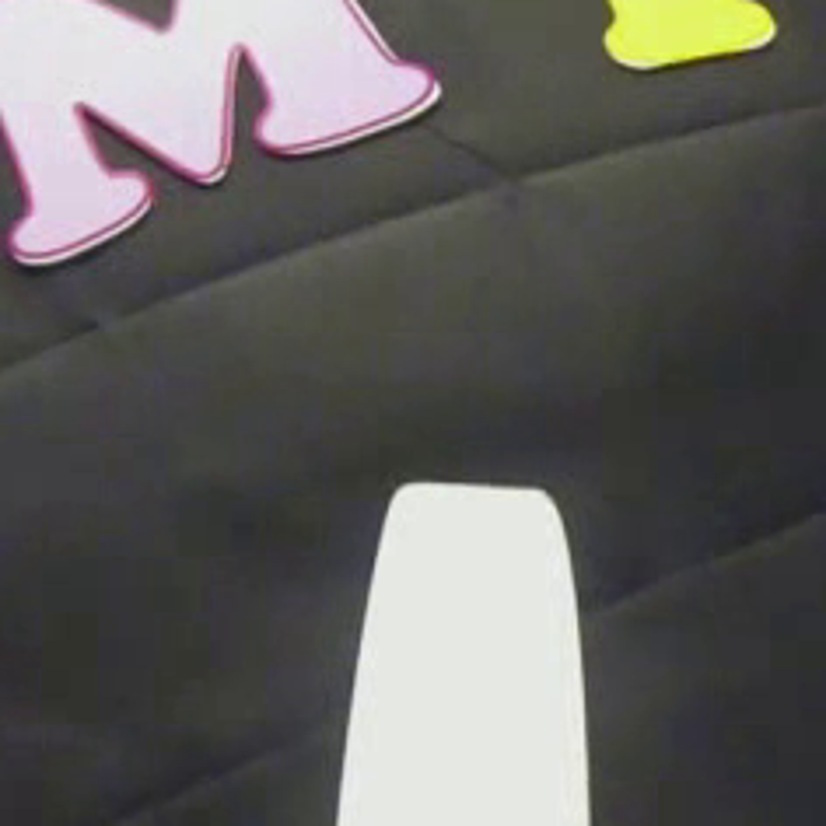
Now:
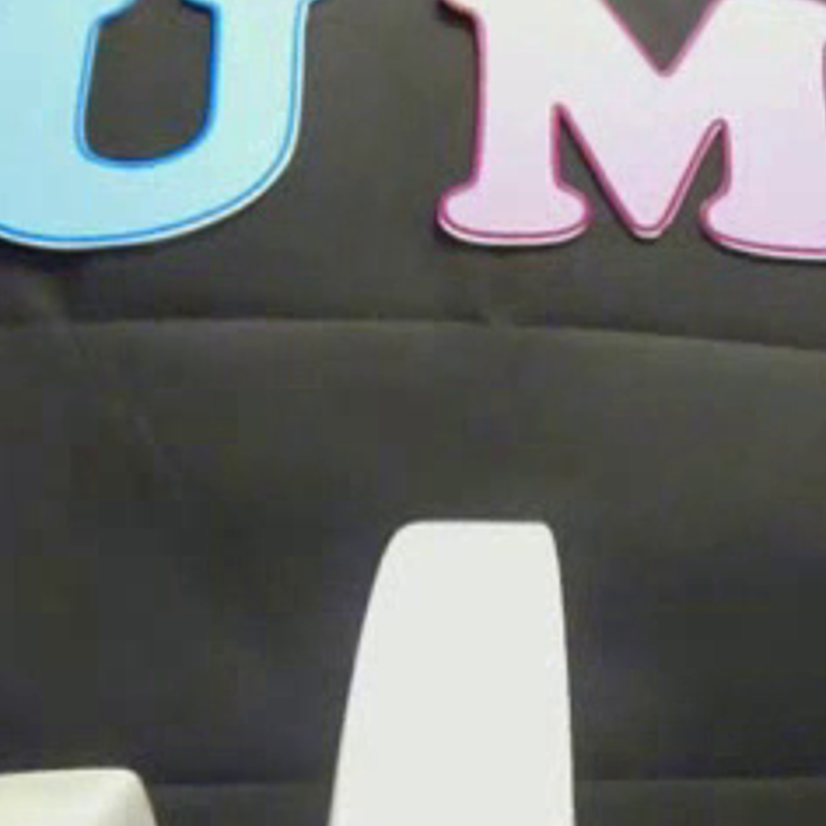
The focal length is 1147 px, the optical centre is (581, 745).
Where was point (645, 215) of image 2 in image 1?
[203, 162]
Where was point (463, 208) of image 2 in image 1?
[32, 235]
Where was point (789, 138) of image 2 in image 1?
[312, 31]
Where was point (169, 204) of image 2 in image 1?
out of view
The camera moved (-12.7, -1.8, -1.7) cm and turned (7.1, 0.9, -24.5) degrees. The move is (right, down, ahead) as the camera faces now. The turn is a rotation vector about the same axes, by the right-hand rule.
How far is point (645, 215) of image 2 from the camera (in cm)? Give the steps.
In image 1: (203, 162)
Lens distortion: too large to triangulate
Estimated depth ~ 76.0 cm
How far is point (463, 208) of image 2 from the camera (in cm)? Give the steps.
In image 1: (32, 235)
Lens distortion: too large to triangulate
Estimated depth ~ 73.1 cm
